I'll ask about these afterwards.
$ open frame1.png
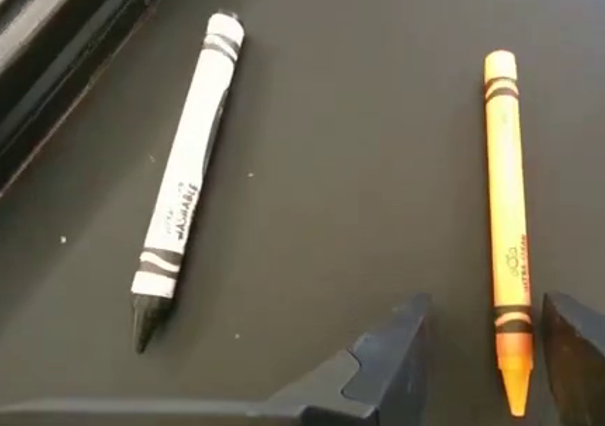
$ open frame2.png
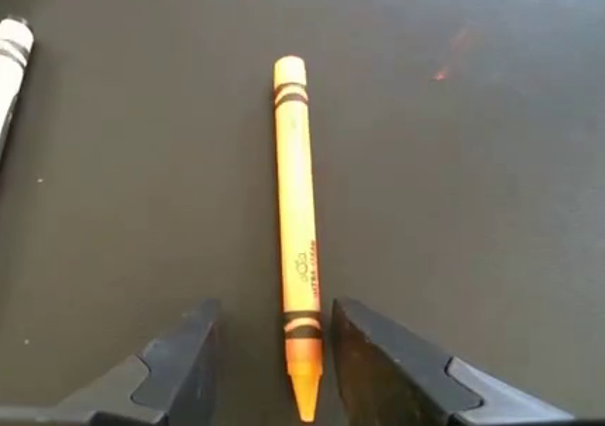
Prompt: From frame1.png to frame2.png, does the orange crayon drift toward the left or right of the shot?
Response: Left.

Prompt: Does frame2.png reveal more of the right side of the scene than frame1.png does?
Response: Yes.

